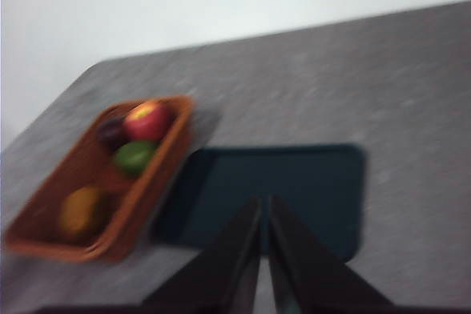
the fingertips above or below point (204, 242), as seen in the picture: above
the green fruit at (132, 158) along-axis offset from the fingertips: 35.9 centimeters
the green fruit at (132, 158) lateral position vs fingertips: left: 18.6 centimeters
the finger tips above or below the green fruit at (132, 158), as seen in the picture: below
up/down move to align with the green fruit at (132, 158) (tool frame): down: 16.5 centimeters
